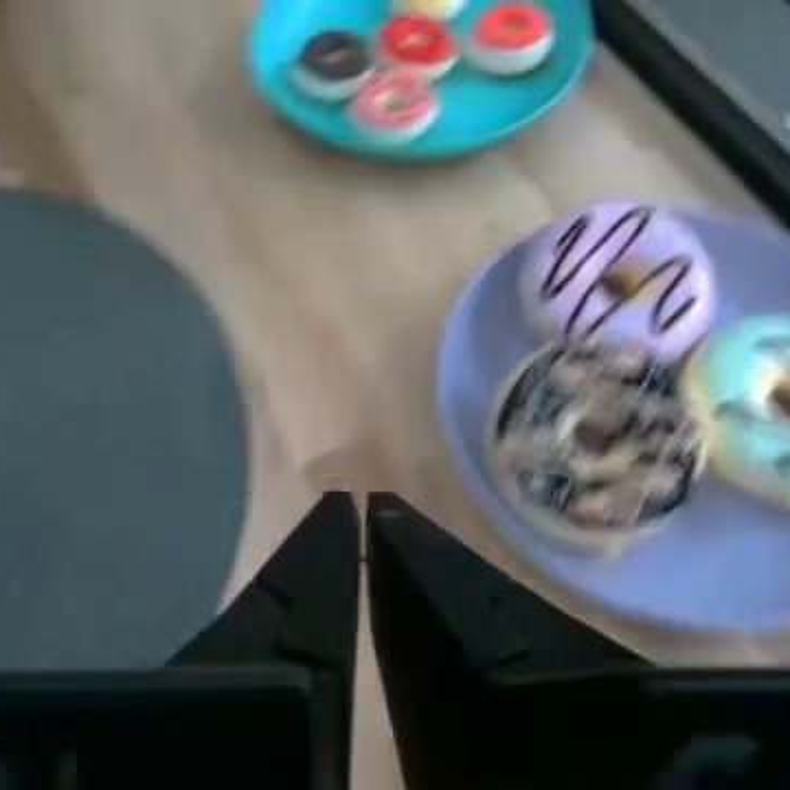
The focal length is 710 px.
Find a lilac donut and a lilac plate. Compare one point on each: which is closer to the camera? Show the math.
Lilac donut: at (617, 266), depth ~ 32.5 cm
Lilac plate: at (753, 567), depth ~ 27.9 cm
Depths: 27.9 < 32.5
Closer: lilac plate
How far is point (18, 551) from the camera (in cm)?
32.1
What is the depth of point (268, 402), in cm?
34.6
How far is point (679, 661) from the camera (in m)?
0.27
